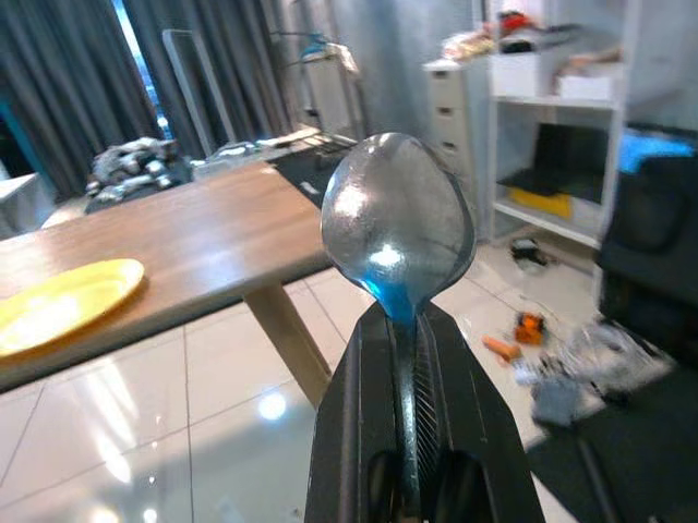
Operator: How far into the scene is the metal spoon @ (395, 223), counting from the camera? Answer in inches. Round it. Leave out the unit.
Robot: 5
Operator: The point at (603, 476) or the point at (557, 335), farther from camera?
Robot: point at (557, 335)
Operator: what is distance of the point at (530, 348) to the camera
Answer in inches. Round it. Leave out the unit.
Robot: 47
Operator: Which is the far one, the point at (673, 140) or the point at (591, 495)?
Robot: point at (673, 140)
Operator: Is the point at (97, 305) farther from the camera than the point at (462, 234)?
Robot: Yep.
